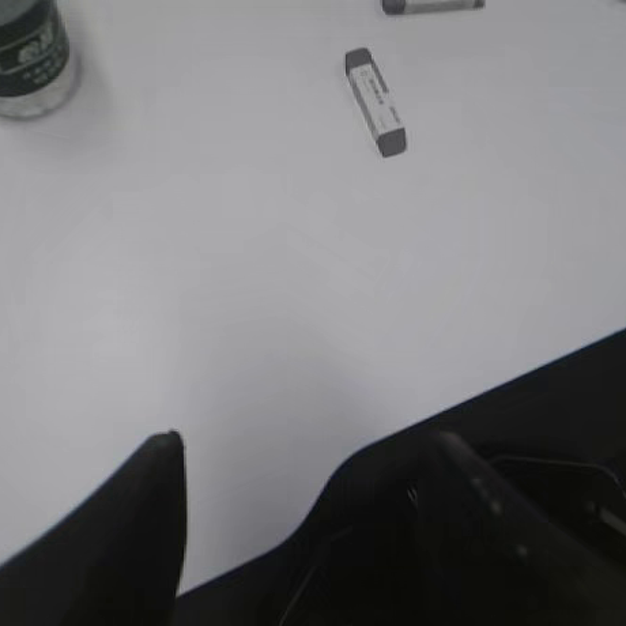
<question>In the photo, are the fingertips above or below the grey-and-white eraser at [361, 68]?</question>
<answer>Below</answer>
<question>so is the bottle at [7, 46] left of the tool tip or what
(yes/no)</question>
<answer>Yes</answer>
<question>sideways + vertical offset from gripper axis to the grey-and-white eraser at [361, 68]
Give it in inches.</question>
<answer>1.5 in to the right, then 2.5 in up</answer>
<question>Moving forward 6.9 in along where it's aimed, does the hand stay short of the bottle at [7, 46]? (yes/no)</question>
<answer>Yes</answer>
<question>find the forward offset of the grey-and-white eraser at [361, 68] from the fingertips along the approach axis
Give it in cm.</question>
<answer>30.8 cm</answer>
